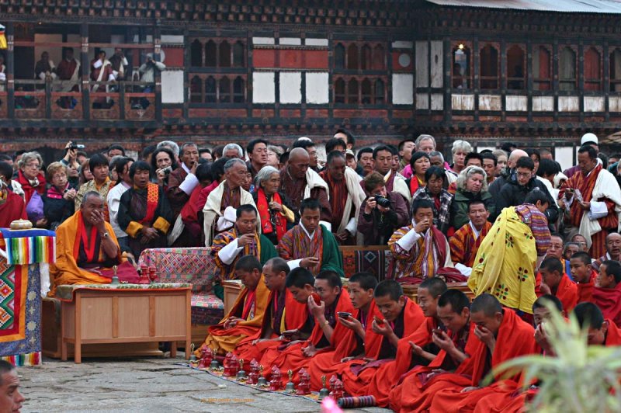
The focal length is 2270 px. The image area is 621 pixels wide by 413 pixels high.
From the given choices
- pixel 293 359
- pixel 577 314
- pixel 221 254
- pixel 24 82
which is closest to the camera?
pixel 577 314

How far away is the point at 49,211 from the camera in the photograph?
73.0 feet

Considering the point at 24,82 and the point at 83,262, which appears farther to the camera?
the point at 24,82

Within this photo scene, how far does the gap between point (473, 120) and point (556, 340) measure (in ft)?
147

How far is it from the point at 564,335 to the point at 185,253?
1777 cm

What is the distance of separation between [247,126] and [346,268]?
973 inches

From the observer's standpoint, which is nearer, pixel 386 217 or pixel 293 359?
pixel 293 359

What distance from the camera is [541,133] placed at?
1961 inches

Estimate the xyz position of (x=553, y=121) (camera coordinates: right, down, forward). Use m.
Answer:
(5.35, -1.87, 49.94)

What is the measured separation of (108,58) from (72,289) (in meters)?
24.8

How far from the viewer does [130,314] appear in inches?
745

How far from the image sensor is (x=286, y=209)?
824 inches

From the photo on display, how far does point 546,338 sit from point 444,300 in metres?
1.66

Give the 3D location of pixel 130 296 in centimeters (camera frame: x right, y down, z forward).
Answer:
(-150, 75, 1894)

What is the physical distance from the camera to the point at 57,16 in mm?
41531

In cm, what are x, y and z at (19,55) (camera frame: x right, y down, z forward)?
(-553, -287, 4322)

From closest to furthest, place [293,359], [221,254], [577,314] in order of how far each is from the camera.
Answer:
[577,314] → [293,359] → [221,254]

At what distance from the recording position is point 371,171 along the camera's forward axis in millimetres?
23187

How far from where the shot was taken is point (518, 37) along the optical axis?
161 ft

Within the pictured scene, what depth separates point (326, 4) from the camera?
45906 millimetres

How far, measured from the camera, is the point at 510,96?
4937 centimetres

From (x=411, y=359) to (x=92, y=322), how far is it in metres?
4.97
